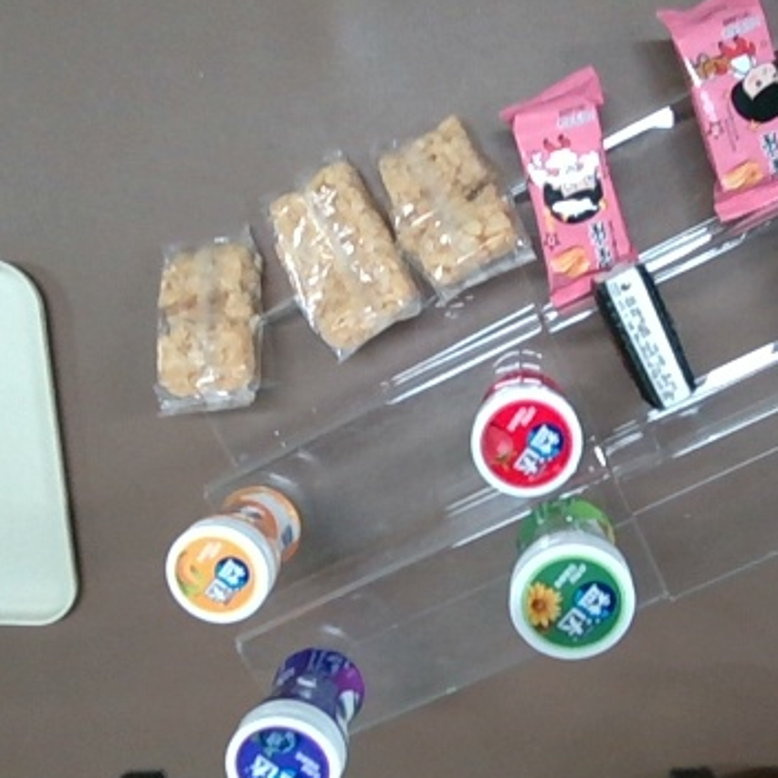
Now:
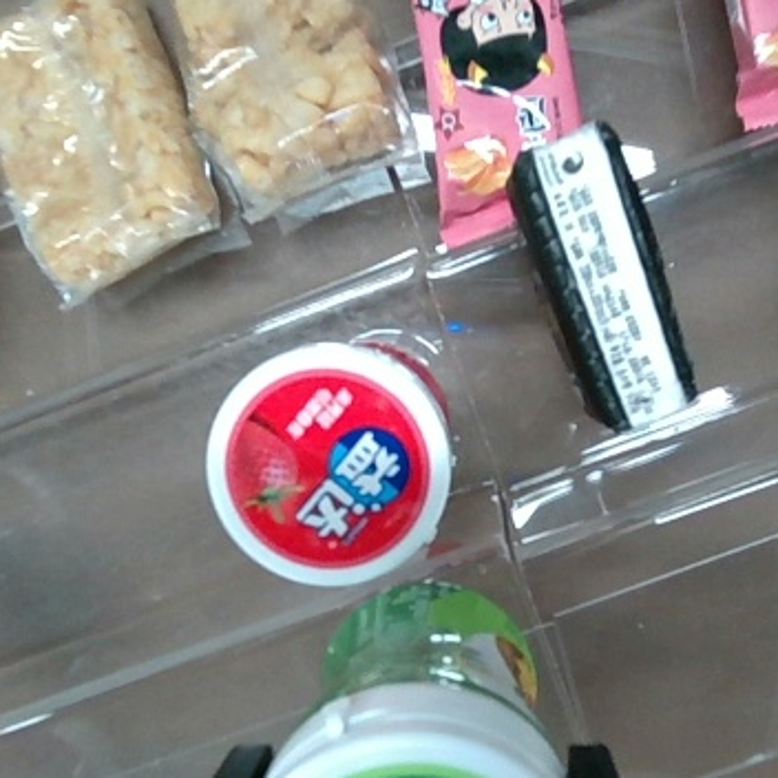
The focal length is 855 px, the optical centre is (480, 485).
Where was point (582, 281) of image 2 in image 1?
[634, 340]
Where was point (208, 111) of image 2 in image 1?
[410, 240]
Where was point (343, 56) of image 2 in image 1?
[487, 206]
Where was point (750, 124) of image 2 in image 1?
[722, 218]
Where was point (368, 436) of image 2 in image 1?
[544, 426]
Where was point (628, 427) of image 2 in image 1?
[663, 407]
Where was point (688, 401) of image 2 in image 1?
[693, 390]
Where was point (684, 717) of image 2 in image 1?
[719, 570]
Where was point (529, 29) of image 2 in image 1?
[592, 185]
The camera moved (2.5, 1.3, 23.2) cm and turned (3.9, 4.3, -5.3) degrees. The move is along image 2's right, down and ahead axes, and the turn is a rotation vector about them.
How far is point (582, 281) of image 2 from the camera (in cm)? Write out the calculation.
Same point in image 1: (634, 340)
Lens distortion: small
Corrected for the turn = (634, 340) rotated by (-3.9, -4.3, 5.3) degrees = (577, 412)
Parallax in y = 412 − 281 = 131 px
Pixels from centre = 412 − 485 = -73 px
Depth = (focal length × move down − pixels from centre × move ahead) / parallax = (855 × 1.3 − (-73) × 23.2) / 131 = (1111.5 − (-1693.6)) / 131 = 2805.1 / 131 = 21.4 cm
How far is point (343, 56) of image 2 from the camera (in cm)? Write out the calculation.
Same point in image 1: (487, 206)
Lens distortion: small
Corrected for the turn = (487, 206) rotated by (-3.9, -4.3, 5.3) degrees = (446, 268)
Parallax in y = 268 − 56 = 212 px
Pixels from centre = 268 − 485 = -217 px
Depth = (focal length × move down − pixels from centre × move ahead) / parallax = (855 × 1.3 − (-217) × 23.2) / 212 = (1111.5 − (-5034.4)) / 212 = 6145.9 / 212 = 29.0 cm
